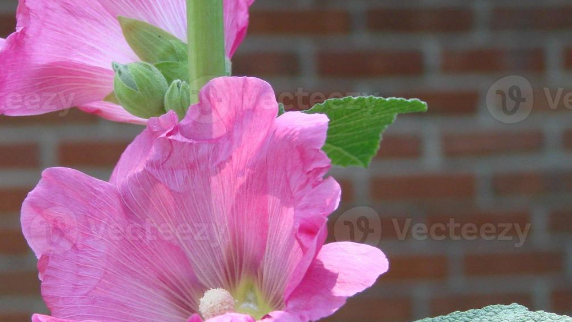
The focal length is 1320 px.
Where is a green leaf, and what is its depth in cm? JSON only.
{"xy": [360, 125], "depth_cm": 42.9}
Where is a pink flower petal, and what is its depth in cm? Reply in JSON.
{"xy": [332, 282], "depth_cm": 33.2}
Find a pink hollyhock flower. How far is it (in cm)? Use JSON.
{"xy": [189, 245], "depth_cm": 37.0}
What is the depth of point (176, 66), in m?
0.41
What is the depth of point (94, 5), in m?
0.41
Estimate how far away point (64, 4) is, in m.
0.41
